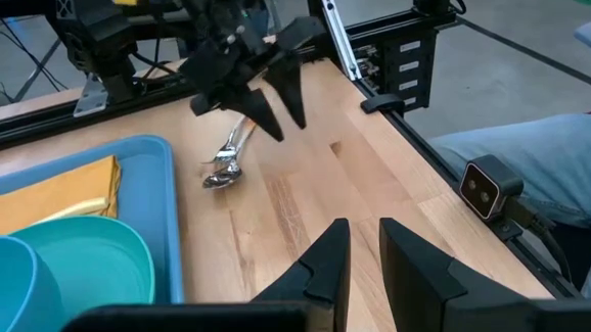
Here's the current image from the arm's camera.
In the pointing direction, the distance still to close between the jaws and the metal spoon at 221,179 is 10.5 inches.
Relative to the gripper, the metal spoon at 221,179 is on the left.
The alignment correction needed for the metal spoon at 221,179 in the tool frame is 5.5 inches to the left and 3.4 inches down.
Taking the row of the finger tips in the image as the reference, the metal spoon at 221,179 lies above it.
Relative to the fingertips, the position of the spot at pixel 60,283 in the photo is lower.
